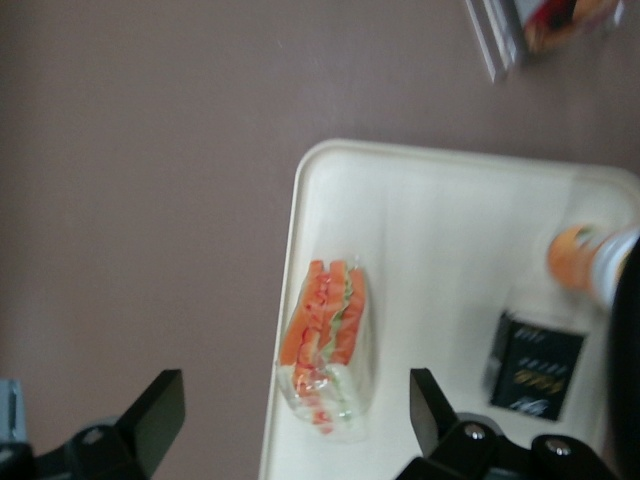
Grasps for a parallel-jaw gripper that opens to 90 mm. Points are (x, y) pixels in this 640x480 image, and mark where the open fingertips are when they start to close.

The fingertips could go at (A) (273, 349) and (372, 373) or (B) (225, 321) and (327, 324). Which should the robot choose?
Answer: A

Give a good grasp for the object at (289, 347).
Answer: [[270, 342], [377, 358]]

